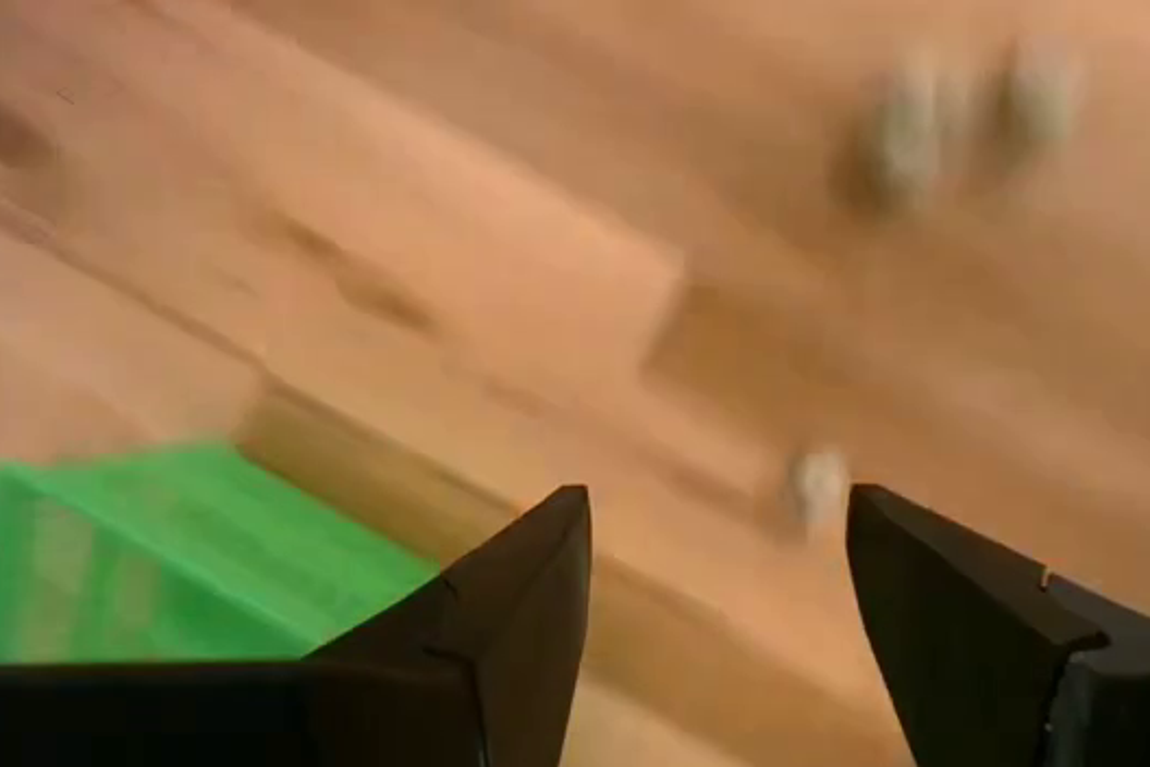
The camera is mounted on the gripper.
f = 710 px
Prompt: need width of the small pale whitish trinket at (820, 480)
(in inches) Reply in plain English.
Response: Measured across, the small pale whitish trinket at (820, 480) comes to 0.6 inches.

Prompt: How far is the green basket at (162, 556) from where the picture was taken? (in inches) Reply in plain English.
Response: Along the camera's viewing axis, the green basket at (162, 556) is 6.5 inches out.

